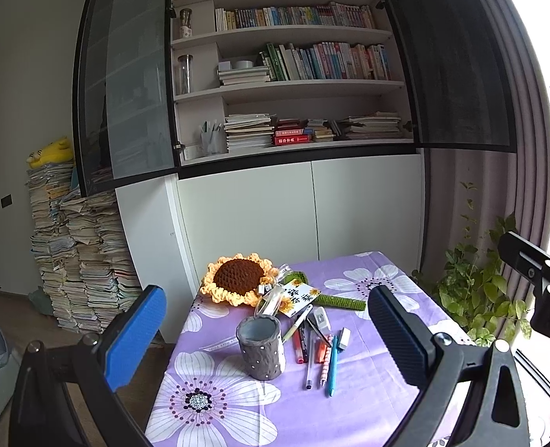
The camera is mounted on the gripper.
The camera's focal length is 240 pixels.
Seen from the camera, the white eraser at <344, 339> lies at a depth of 16.1 inches.
The straight-line distance between the white cabinet at <308, 213> and the purple flowered tablecloth at <348, 414> is 29.8 inches.
Depth-wise, of the blue pen at <333, 366> and the purple flowered tablecloth at <348, 414>, the nearer is the purple flowered tablecloth.
The real-world distance between the paper tag at <298, 296> and the small sharpener at <319, 320> is approximately 3.5 inches.
Compared with the grey pen holder at <262, 348>, the small sharpener at <319, 320> is farther from the lens by 5.8 inches.
The camera is separated from the paper tag at <298, 296> by 21.5 inches.
Between the green stem at <338, 302> and the white cabinet at <308, 213>, the one that lies farther from the camera is the white cabinet.
Between the spot at <194, 285> and the crocheted sunflower at <240, 278>, the more distant from the lens is the spot at <194, 285>.
